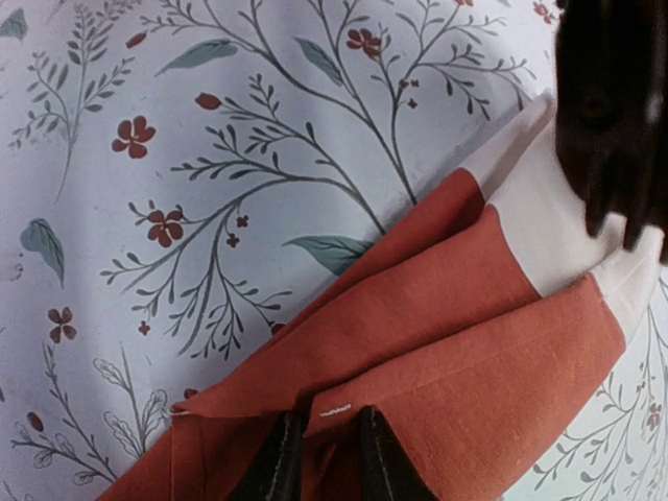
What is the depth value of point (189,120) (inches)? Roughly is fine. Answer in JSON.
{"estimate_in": 4}
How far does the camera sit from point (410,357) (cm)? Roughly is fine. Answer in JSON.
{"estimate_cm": 9}
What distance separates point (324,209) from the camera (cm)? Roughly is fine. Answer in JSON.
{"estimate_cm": 11}
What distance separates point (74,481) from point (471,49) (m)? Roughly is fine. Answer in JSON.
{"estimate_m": 0.24}
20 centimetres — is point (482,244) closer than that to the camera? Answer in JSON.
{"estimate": true}
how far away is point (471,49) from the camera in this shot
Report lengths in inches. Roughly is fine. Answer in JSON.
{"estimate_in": 5}
